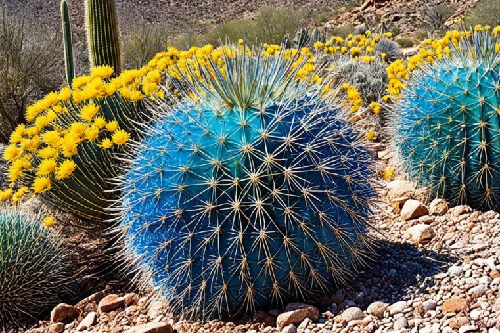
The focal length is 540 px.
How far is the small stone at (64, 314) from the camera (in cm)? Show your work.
Opposite edges: (50, 313), (78, 313)
Physical span ≈ 18.3 cm
Span in the image = 78 − 50 = 28 px
Distance = focal length × physical span ÷ span in the image = 540 × 18.3 ÷ 28 = 352.9 cm
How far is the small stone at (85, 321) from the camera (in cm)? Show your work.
Opposite edges: (95, 311), (76, 332)
Physical span ≈ 16.6 cm
Span in the image = √((95 − 76)² + (332 − 311)²) = 28 px
Distance = focal length × physical span ÷ span in the image = 540 × 16.6 ÷ 28 = 320.1 cm
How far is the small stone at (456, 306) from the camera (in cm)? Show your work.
Opposite edges: (441, 305), (468, 305)
Physical span ≈ 13.2 cm
Span in the image = 468 − 441 = 27 px
Distance = focal length × physical span ÷ span in the image = 540 × 13.2 ÷ 27 = 264.0 cm
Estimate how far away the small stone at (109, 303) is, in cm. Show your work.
Opposite edges: (97, 307), (124, 297)
Physical span ≈ 18.1 cm
Span in the image = √((124 − 97)² + (307 − 297)²) = 29 px
Distance = focal length × physical span ÷ span in the image = 540 × 18.1 ÷ 29 = 337.0 cm
